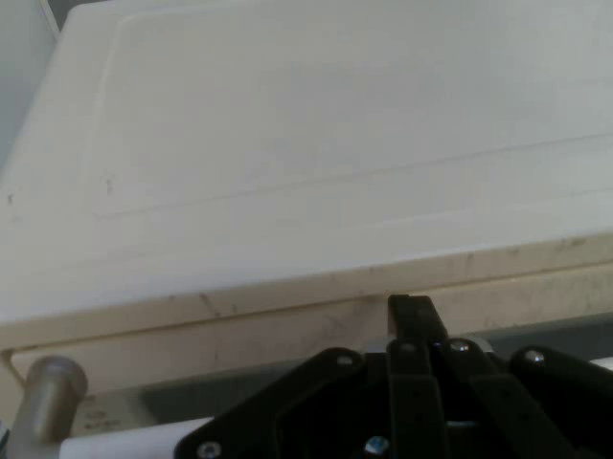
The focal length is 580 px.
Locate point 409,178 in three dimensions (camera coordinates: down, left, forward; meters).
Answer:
(-0.022, -0.044, 0.251)

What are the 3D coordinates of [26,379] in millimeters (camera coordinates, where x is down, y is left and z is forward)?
(59, 110, 229)

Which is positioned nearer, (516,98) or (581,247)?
(581,247)

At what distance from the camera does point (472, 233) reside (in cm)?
22.4

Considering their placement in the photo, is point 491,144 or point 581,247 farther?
point 491,144

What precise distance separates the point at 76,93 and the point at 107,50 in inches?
2.00

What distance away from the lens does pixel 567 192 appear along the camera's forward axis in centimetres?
23.6

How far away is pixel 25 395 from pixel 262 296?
0.10m

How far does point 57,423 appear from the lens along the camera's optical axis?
205 millimetres

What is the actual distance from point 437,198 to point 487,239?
0.03 m

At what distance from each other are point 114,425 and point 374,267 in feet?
0.48

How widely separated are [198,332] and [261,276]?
3.4 centimetres

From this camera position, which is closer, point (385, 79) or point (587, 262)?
point (587, 262)

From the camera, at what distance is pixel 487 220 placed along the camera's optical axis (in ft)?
0.75

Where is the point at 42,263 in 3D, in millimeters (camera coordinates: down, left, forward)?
(14, 105, 231)

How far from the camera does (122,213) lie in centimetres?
24.8

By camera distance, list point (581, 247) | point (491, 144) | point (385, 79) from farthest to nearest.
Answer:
point (385, 79) > point (491, 144) > point (581, 247)

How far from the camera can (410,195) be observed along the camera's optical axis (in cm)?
24.3

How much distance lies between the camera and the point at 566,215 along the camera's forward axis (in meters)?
0.23

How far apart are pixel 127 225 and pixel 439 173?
13.5cm

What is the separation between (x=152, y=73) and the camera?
335 millimetres

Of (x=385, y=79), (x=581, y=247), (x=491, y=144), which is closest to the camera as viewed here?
(x=581, y=247)

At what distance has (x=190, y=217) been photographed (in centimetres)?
24.4
